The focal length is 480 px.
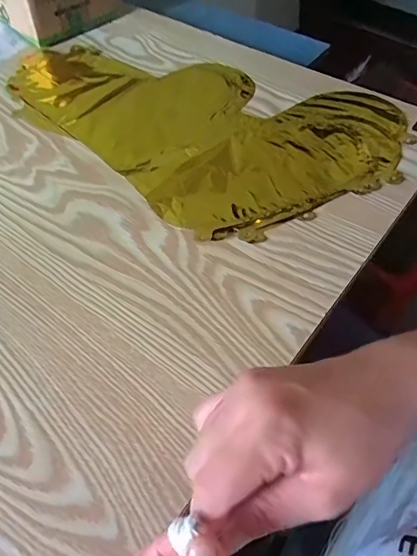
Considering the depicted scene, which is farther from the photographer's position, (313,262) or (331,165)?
(331,165)

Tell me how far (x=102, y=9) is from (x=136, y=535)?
25.34 inches

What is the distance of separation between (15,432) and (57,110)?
36.3 centimetres

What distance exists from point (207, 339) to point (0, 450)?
0.507 feet

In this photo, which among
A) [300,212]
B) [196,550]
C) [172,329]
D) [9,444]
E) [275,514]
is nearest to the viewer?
[196,550]

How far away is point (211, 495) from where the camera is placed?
0.213 meters

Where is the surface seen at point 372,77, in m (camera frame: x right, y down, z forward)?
(0.345, -0.421, 0.976)

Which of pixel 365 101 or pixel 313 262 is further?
pixel 365 101

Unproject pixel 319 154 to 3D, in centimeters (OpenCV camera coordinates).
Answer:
(10.9, -12.1, 46.1)

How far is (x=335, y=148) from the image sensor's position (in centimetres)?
47.1

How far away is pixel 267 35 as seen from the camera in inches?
26.33

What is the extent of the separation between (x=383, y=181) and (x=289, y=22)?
1916mm

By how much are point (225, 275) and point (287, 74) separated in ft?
1.026

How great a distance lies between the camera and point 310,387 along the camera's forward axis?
22.8cm

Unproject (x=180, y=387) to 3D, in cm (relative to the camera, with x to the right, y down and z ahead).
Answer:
(-2.0, 7.6, 33.5)

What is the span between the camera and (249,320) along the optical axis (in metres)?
0.365

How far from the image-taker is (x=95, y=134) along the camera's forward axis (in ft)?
1.654

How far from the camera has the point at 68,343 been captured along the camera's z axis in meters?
0.359

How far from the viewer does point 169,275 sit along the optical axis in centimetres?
39.2

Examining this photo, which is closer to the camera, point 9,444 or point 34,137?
point 9,444

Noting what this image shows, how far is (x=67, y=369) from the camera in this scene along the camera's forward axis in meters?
0.347

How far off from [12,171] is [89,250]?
14.3 cm

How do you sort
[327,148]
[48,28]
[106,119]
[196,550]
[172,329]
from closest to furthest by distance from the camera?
[196,550], [172,329], [327,148], [106,119], [48,28]
